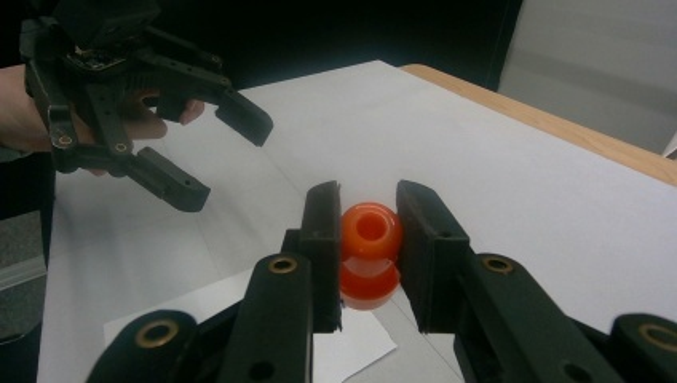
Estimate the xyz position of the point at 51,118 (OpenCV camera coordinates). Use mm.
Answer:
(-134, -34, 161)

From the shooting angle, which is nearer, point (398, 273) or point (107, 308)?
point (398, 273)

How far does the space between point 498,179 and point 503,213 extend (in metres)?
0.052

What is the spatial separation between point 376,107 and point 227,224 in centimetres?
26.9

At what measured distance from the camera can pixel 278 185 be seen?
0.334 metres

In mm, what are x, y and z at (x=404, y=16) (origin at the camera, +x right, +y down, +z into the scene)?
(181, -473, 937)

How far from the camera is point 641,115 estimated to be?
4.357 feet

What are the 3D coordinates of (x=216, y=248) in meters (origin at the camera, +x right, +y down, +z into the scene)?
(-0.095, 0.045, 0.270)

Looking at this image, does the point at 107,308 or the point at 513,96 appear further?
the point at 513,96

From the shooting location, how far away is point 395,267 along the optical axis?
97 mm

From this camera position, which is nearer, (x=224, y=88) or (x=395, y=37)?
(x=224, y=88)

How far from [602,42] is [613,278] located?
1.485m

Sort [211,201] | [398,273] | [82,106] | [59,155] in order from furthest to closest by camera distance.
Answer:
[211,201] > [82,106] > [59,155] > [398,273]

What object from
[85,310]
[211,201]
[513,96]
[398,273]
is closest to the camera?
[398,273]

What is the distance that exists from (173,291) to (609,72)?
1.688 m

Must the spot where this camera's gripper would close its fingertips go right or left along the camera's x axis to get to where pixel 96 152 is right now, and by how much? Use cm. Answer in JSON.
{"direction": "left", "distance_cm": 12.9}

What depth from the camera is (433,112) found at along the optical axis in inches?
17.94

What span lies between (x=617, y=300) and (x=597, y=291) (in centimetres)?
1.1

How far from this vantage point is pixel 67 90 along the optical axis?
186 mm

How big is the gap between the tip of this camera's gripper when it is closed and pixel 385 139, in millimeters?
301

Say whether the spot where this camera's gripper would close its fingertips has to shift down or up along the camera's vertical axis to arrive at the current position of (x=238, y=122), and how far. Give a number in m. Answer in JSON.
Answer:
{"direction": "up", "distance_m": 0.055}

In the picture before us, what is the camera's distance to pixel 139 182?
181 mm

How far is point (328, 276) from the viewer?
0.243ft

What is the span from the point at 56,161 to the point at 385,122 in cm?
34.1

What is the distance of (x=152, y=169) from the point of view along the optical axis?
0.177 meters

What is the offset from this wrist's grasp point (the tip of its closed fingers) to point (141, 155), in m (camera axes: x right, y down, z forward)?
(-0.109, -0.025, 0.064)

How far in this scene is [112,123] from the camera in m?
0.178
